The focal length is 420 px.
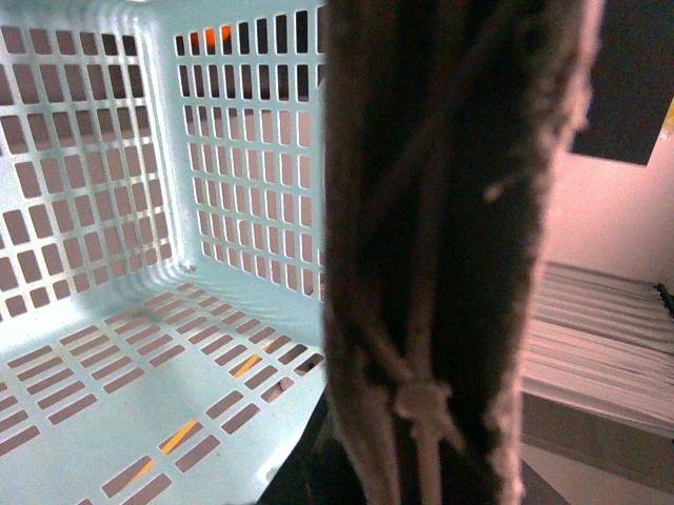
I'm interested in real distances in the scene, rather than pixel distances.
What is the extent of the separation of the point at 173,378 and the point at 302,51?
0.23 metres

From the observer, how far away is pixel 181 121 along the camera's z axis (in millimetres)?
321

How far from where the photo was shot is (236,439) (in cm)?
22.2

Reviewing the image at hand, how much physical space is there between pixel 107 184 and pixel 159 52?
10.3 centimetres

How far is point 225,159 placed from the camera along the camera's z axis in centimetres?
31.3

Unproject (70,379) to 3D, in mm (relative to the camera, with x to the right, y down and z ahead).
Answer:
(-165, 75, 258)

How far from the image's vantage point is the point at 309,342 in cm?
28.5

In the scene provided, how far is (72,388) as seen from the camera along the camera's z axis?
25.0 cm

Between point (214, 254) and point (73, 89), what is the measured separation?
5.95 inches

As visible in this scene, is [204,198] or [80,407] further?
[204,198]

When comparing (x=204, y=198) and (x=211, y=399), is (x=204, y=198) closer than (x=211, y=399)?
No

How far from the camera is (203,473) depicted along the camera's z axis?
0.24 metres

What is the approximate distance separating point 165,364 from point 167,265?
11.7cm

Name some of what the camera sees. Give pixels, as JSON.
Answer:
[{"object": "white tie", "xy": [421, 405]}]

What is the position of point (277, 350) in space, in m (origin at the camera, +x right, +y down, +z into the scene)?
(-0.040, 0.062, 0.282)

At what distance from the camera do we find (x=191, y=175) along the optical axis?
340 mm

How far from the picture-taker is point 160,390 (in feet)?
0.81
